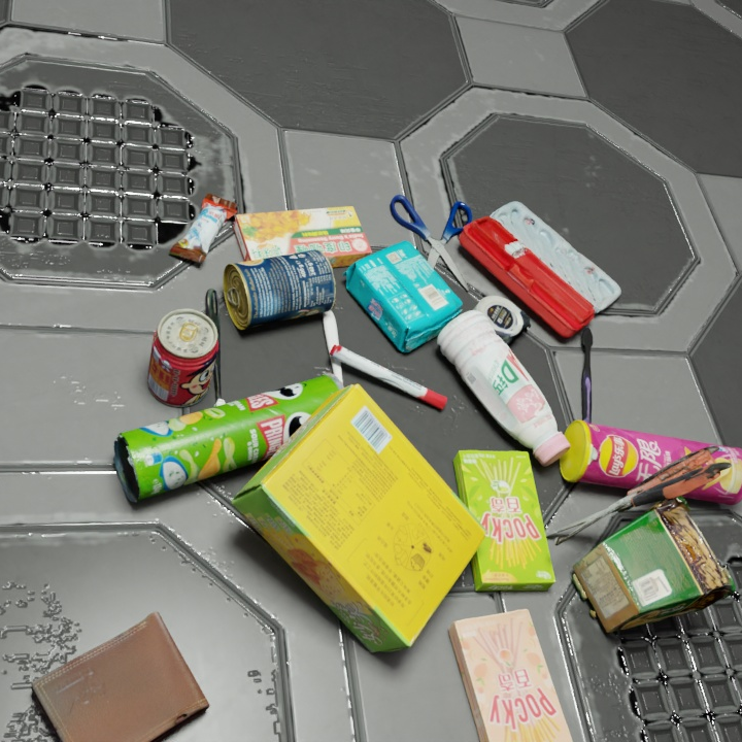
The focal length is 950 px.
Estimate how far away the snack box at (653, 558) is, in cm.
98.2
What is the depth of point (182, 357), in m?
0.95
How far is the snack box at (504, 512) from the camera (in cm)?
102.2
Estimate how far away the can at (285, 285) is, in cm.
108.1
